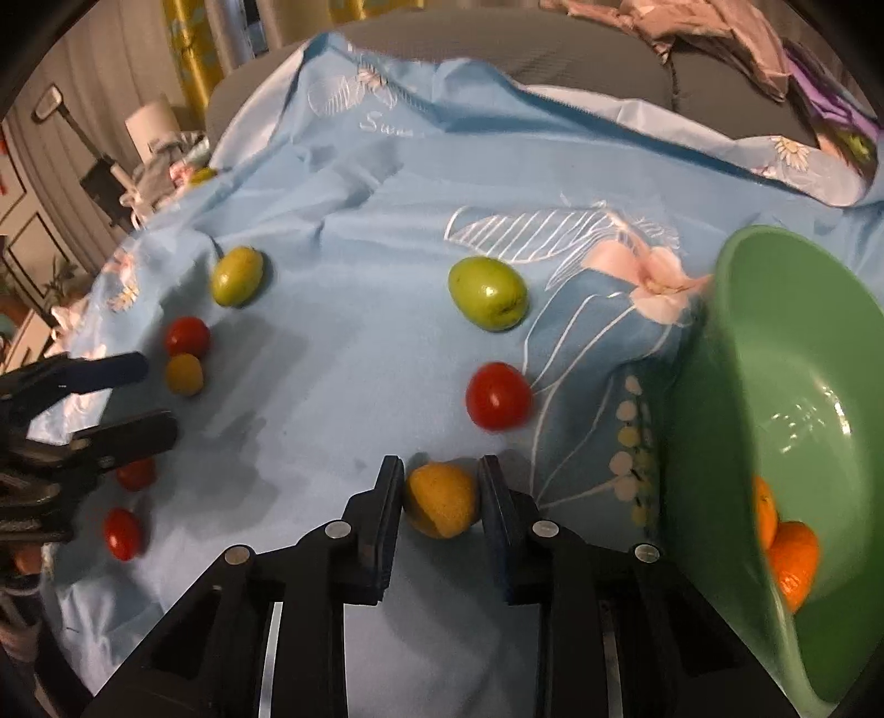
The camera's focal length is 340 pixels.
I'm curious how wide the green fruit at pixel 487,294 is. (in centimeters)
In reality, the green fruit at pixel 487,294 is 3.3 centimetres wide.
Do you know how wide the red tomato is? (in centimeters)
The red tomato measures 2.8 centimetres across.
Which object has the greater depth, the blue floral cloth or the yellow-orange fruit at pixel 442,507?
Of the blue floral cloth and the yellow-orange fruit at pixel 442,507, the more distant from the viewpoint is the blue floral cloth.
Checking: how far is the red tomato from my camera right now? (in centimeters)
The red tomato has a depth from the camera of 12.7 centimetres.
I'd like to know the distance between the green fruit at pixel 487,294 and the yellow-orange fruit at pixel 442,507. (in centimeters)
As the crow flies, the green fruit at pixel 487,294 to the yellow-orange fruit at pixel 442,507 is 9.7 centimetres.
